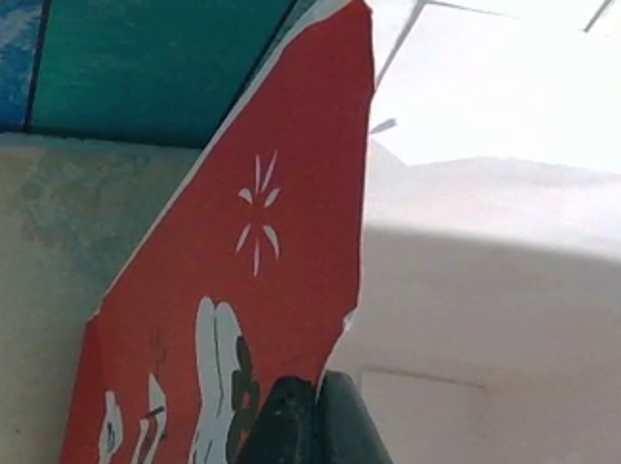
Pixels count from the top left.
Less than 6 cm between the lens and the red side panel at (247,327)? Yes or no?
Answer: No.
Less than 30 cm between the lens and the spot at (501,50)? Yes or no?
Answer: Yes.
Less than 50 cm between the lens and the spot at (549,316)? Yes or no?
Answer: Yes.
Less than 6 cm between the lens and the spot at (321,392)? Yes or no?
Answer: No.
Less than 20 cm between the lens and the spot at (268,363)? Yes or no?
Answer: Yes.
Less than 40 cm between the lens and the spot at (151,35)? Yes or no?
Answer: Yes.
